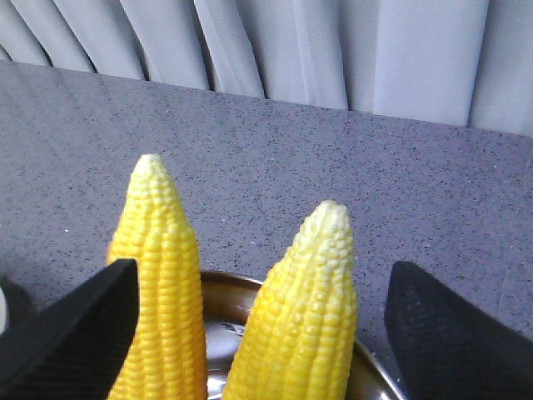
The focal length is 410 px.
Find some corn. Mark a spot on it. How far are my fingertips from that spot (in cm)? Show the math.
Where the fingertips would meet: at (266, 290), depth ≈ 12.0 cm
Corn: at (293, 354), depth ≈ 16.0 cm
Forward = object depth − fingertip depth = 16.0 − 12.0 = 4.0 cm
Right of the fingertips ≈ 1.0 cm
Down from the fingertips ≈ 3.4 cm
Total distance = √(forward² + right² + down²) = √(4.0² + 1.0² + 3.4²) = 5.3 cm
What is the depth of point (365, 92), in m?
0.483
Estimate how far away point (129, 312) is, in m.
0.112
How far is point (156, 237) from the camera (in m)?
0.189
